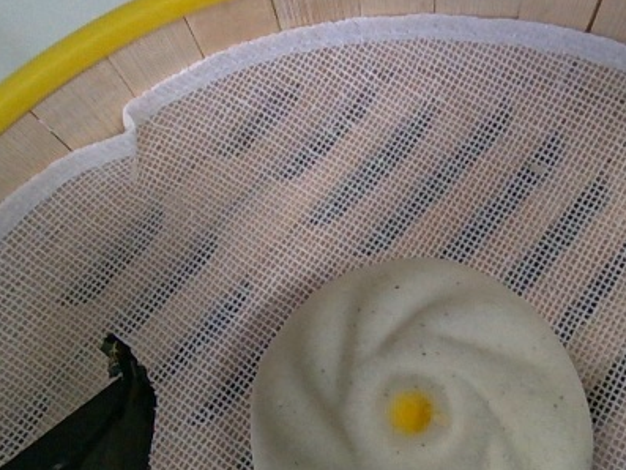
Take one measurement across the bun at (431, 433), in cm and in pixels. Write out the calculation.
Actual span ≈ 5.2 cm
Edge pixels: (253, 433), (590, 433)
Apparent span = 590 - 253 = 337 px
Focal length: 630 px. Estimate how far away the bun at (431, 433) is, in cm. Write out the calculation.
Depth = focal length * actual span / apparent span = 630 * 5.2 / 337 = 9.7 cm
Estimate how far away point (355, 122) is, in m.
0.14
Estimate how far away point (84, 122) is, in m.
0.12
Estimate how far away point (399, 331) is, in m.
0.10
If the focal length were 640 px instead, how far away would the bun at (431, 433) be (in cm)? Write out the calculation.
Depth = focal length * actual span / apparent span = 640 * 5.2 / 337 = 9.9 cm
